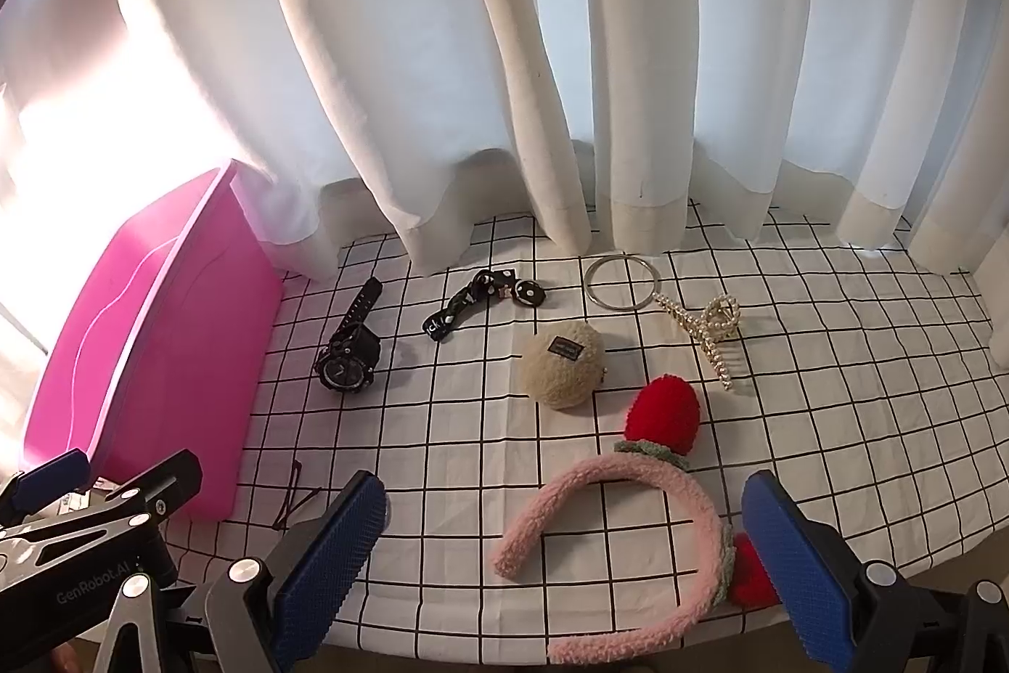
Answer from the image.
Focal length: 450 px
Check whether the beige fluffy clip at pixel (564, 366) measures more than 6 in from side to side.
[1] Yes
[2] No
2
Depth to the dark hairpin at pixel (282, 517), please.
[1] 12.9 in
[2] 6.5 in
1
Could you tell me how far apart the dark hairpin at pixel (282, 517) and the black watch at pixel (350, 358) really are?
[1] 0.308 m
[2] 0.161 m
2
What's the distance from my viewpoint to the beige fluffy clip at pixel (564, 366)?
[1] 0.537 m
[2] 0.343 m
2
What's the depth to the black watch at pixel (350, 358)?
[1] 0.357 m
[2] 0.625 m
1
